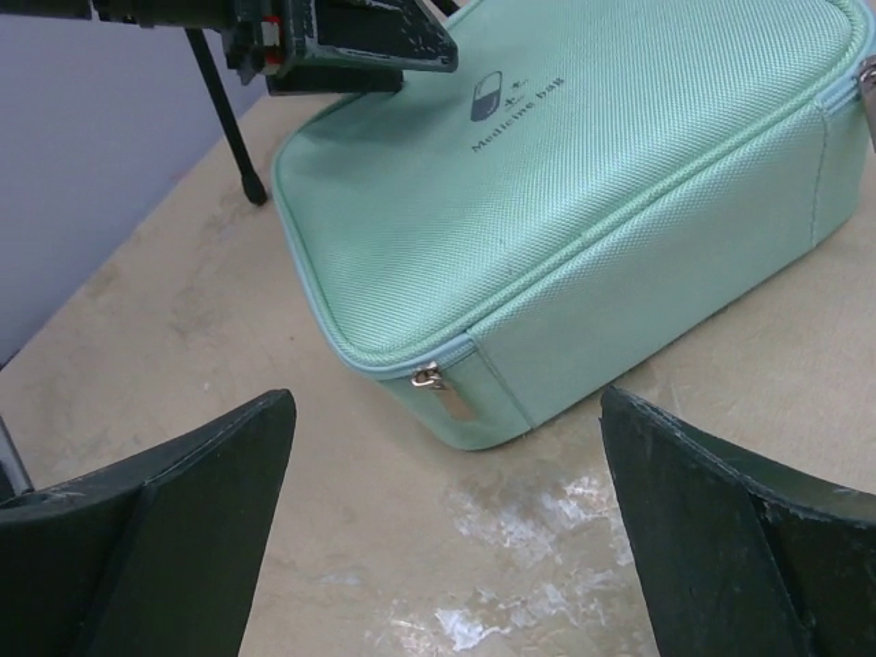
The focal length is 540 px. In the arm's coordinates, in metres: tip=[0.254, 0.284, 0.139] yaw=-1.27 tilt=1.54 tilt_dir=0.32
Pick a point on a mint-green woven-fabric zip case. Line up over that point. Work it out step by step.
Mint-green woven-fabric zip case: at (515, 225)
Going straight down, the gripper lands at: (561, 530)
Offset right in the picture ≈ 0.020 m (as if seen from straight overhead; perspective puts the point's pixel left of the landing spot)
Offset up in the picture ≈ 0.085 m
Picture right, in the arm's axes = (cos(yaw), sin(yaw)) = (cos(-1.27), sin(-1.27)) = (0.296, -0.955)
Picture up, in the arm's axes = (-sin(yaw), cos(yaw)) = (0.955, 0.296)
Move = offset right · picture right + offset up · picture up = 0.020 · (0.296, -0.955) + 0.085 · (0.955, 0.296) = (0.087, 0.006) m
Target = tip + move = (0.254, 0.284) + (0.087, 0.006) = (0.341, 0.290) m
Distance to move = √(0.087² + 0.006²) = 0.087 m
Lined up before moving (within 0.02 m)? 0.087 ≥ 0.02, so no
